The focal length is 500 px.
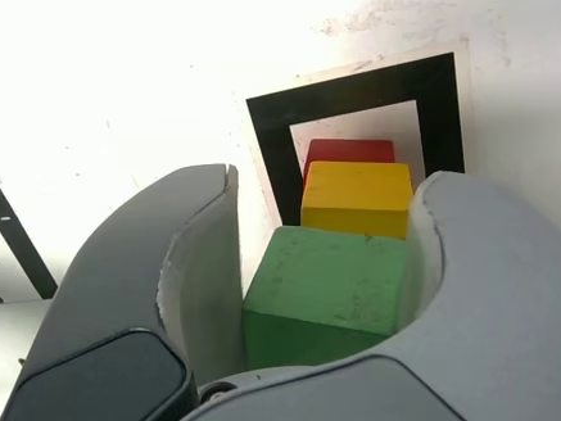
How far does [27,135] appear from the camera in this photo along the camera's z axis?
278 mm

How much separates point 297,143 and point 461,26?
0.297 ft

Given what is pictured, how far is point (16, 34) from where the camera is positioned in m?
0.248

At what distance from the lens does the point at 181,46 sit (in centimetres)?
24.2

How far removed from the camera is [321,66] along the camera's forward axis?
239 mm

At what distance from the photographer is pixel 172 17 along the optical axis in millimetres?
235

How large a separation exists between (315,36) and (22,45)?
0.151m

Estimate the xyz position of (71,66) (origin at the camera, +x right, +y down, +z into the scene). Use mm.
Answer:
(-109, -75, 253)

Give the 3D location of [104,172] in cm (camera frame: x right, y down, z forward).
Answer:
(-10.2, -2.2, 28.4)

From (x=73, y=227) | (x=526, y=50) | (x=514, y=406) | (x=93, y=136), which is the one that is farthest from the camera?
(x=73, y=227)

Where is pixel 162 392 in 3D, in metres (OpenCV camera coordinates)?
(-0.015, 0.024, 0.064)

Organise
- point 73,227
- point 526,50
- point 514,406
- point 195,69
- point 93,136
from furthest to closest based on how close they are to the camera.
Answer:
point 73,227 → point 93,136 → point 195,69 → point 526,50 → point 514,406

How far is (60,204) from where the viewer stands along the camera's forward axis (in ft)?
0.988

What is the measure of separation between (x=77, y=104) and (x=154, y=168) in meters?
0.054

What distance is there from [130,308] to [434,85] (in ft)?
0.655

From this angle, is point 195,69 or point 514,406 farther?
point 195,69

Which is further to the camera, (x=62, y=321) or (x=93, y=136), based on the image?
(x=93, y=136)

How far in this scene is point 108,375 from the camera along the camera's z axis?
0.218ft

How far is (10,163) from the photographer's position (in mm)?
290

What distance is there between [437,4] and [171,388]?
207 millimetres

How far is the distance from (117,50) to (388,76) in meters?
0.133

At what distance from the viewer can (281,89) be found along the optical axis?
9.70 inches

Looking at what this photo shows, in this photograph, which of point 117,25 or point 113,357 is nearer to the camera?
point 113,357
